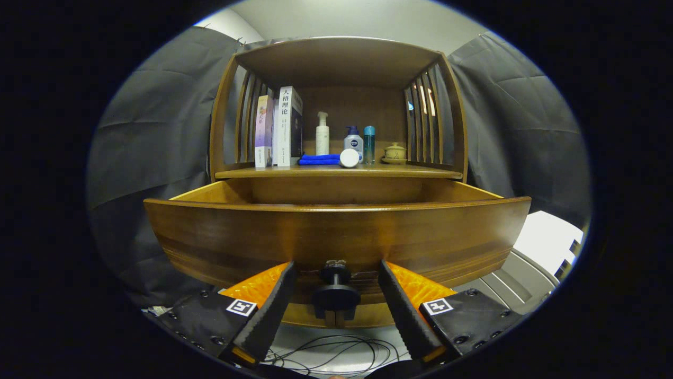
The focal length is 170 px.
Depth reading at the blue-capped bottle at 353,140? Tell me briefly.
Its depth is about 50.8 cm.

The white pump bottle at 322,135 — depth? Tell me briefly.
51.5 cm, roughly.

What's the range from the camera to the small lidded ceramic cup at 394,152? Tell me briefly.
52.1 cm, roughly.

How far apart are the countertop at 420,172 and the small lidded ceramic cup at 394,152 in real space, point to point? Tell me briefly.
Best guess: 25.2 cm.

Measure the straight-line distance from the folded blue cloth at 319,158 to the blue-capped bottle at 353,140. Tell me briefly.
12.9 cm or so.

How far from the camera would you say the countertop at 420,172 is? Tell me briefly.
The countertop at 420,172 sits about 29.1 cm away.

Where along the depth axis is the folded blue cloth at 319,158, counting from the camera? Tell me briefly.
Depth: 47.3 cm.

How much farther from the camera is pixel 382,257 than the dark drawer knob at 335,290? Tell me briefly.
It's 3.2 cm farther away.

